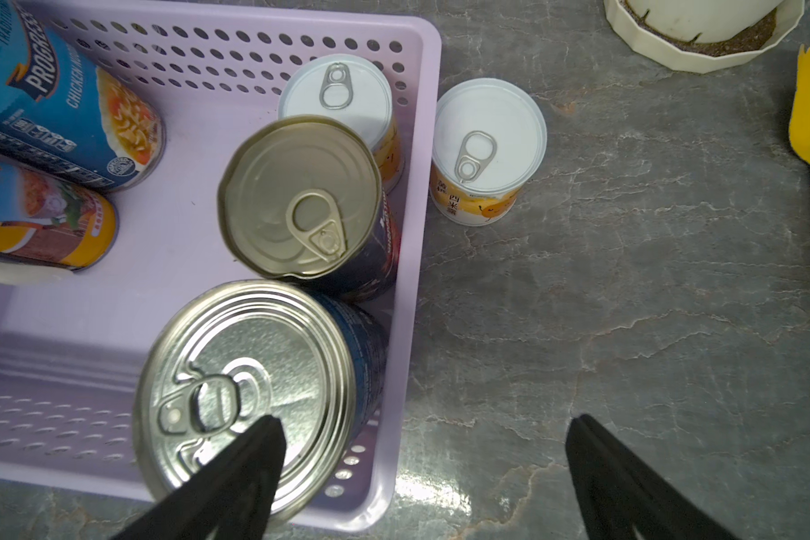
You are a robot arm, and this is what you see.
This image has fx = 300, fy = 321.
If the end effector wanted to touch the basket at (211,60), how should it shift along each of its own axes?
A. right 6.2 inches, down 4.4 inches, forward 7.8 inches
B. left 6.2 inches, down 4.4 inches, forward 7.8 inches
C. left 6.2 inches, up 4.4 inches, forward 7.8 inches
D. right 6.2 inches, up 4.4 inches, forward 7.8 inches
C
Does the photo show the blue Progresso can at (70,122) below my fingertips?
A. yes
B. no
B
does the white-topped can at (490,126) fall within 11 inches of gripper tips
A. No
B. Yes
B
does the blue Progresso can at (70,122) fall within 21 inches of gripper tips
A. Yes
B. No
A
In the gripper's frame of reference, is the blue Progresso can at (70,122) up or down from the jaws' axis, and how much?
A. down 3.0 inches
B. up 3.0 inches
B
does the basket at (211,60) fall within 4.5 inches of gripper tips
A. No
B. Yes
A
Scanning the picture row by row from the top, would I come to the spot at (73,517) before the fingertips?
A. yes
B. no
B
